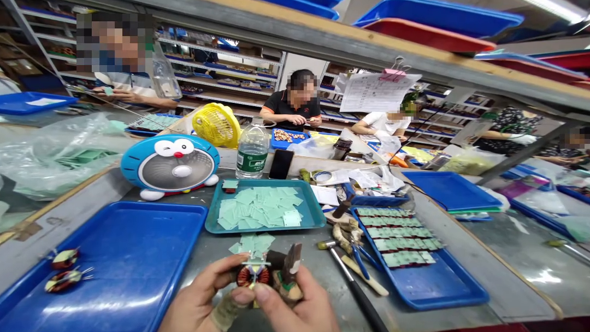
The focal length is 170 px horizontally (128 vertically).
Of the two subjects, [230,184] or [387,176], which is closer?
[230,184]

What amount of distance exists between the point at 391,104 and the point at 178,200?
673mm

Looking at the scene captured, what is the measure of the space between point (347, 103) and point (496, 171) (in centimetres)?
123.6

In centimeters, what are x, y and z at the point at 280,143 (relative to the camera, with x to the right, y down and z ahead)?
(-8.8, -17.4, 102.0)

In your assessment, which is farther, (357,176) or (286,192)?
(357,176)

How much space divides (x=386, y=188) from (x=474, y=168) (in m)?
0.655

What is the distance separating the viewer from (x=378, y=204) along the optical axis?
71.2cm

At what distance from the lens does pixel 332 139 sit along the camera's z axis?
1.248m

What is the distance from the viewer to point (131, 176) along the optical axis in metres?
0.411

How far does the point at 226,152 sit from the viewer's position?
65.3 centimetres

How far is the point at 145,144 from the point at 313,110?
4.018 feet

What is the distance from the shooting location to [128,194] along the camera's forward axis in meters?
0.523

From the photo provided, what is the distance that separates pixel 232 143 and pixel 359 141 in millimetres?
748

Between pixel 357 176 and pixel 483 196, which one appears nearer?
pixel 357 176

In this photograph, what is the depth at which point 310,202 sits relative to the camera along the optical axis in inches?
23.85

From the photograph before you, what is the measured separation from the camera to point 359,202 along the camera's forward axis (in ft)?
2.233

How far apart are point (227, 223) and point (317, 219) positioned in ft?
0.872

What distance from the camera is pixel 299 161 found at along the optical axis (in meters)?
0.715

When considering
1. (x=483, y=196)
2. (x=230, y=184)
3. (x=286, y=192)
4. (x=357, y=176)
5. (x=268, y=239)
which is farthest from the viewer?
(x=483, y=196)

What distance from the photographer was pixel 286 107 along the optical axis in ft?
4.167

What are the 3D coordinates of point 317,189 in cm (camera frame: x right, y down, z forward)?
(8.6, 12.0, 68.1)

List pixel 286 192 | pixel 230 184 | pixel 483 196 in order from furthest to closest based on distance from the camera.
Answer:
pixel 483 196, pixel 286 192, pixel 230 184

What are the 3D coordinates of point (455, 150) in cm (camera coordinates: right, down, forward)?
(133.2, -17.7, 152.8)
